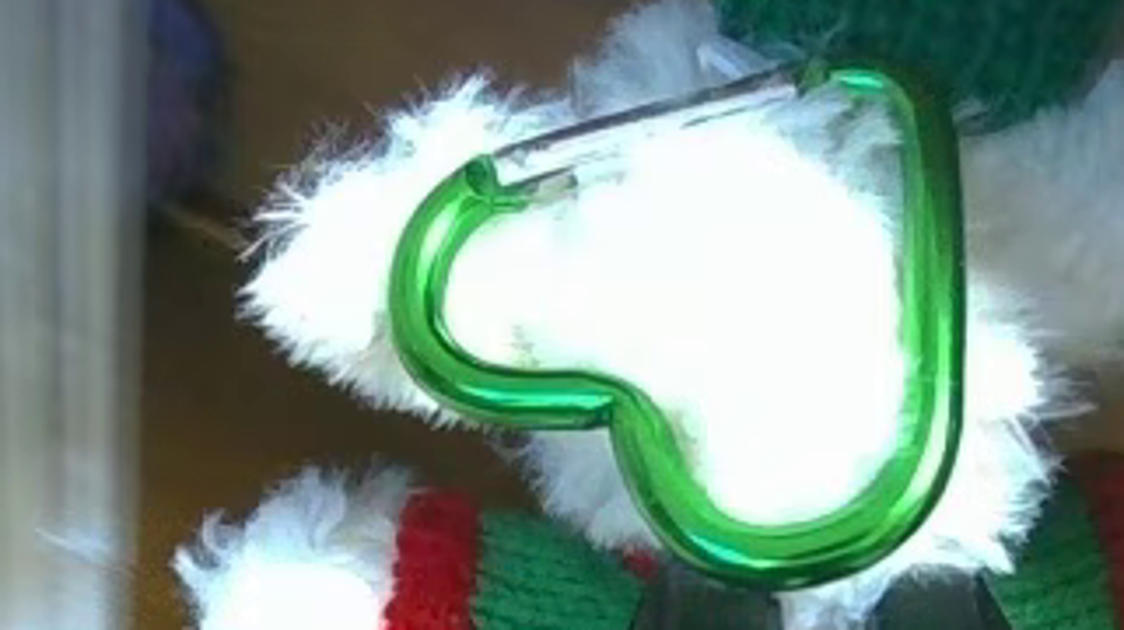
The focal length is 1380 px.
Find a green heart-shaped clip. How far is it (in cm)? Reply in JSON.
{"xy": [758, 554], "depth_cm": 9.3}
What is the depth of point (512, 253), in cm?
9.8
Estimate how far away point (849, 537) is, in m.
0.093
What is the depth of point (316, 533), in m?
0.104
